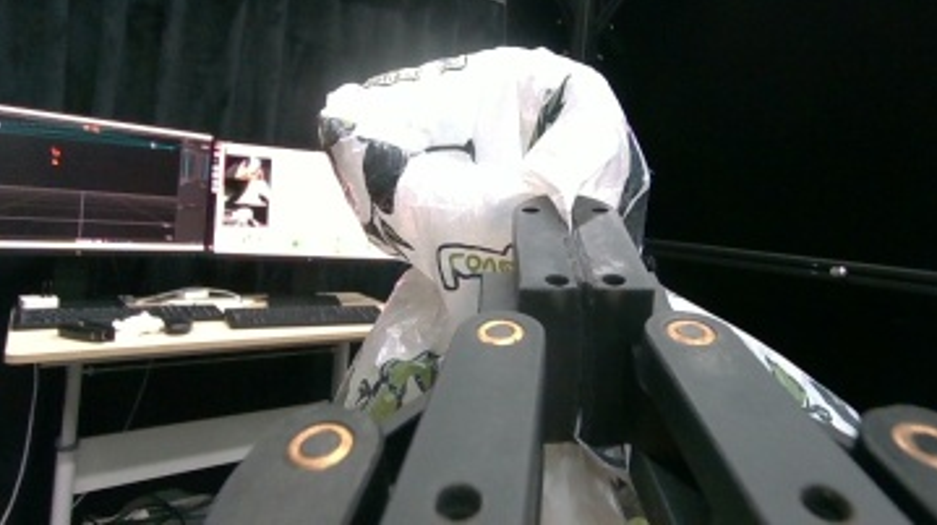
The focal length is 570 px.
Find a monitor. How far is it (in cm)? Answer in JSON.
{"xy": [66, 181], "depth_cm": 141.9}
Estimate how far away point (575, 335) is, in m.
0.083
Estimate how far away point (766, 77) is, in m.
1.220
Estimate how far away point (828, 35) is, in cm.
112.1
